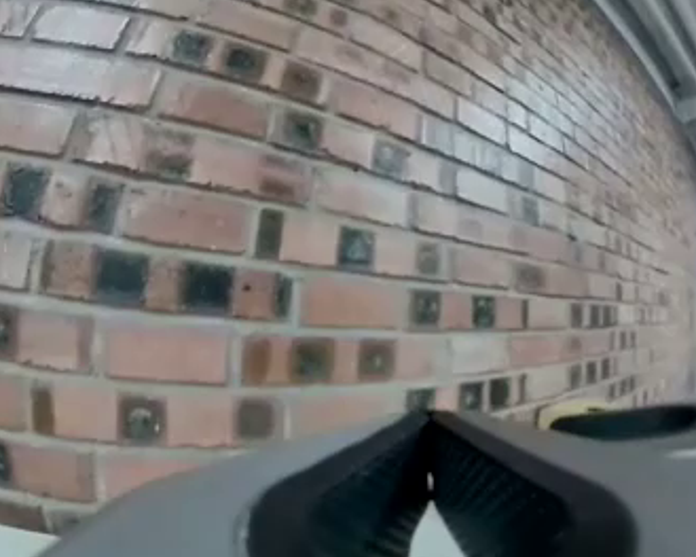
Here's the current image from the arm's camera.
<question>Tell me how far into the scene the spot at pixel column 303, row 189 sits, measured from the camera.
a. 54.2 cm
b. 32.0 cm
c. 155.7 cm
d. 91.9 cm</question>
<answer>b</answer>
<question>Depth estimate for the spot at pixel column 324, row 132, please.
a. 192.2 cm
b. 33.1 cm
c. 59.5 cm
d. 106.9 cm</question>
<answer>b</answer>
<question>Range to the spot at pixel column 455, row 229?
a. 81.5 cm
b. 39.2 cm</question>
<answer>b</answer>
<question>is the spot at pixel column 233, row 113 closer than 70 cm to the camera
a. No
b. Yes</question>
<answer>b</answer>
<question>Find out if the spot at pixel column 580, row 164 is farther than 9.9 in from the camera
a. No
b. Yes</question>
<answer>b</answer>
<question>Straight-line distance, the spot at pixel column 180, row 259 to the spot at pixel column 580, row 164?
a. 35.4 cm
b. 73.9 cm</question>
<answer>b</answer>
